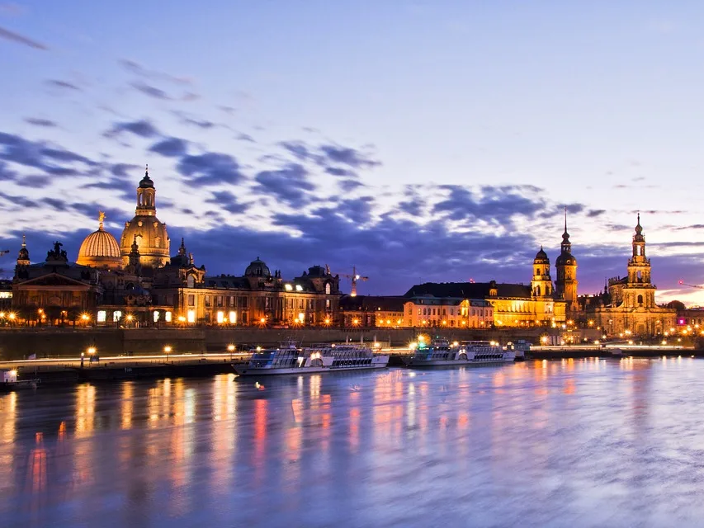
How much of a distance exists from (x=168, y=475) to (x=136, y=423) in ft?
46.5

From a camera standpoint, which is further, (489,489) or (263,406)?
(263,406)

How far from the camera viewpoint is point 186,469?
112ft

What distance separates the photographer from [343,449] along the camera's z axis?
39.4m

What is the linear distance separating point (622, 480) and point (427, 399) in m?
29.7

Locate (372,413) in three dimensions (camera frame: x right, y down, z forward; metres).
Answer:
(1.25, 9.07, 53.11)

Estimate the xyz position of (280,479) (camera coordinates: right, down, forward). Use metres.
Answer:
(-2.67, 8.04, 32.63)

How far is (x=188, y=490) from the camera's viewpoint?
101ft

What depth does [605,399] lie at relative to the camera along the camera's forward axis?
2505 inches

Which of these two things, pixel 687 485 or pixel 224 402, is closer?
pixel 687 485

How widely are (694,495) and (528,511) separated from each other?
7.12 meters

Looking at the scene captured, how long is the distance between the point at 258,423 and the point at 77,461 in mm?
13148

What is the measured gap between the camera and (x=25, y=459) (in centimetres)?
3577

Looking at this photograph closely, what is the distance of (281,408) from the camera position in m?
54.6

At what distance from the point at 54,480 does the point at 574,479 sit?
1933 centimetres

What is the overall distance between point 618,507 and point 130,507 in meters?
16.0

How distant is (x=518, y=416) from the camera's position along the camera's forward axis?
172ft

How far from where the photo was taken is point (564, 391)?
2792 inches

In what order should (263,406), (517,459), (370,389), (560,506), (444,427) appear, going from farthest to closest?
(370,389) → (263,406) → (444,427) → (517,459) → (560,506)

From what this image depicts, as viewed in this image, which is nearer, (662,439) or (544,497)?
(544,497)

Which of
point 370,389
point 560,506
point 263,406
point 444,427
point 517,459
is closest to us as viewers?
point 560,506

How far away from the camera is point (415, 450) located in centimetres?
3950

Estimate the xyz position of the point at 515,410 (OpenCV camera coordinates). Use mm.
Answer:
(10369, 9302, 55761)
